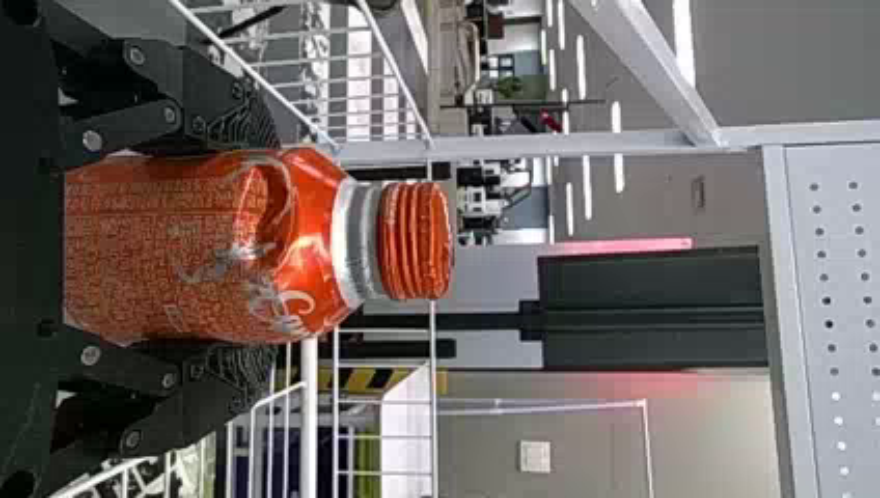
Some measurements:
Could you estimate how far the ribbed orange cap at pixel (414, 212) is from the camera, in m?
0.131 m or so.
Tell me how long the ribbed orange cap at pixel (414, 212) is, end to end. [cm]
It comes to about 3.4 cm.
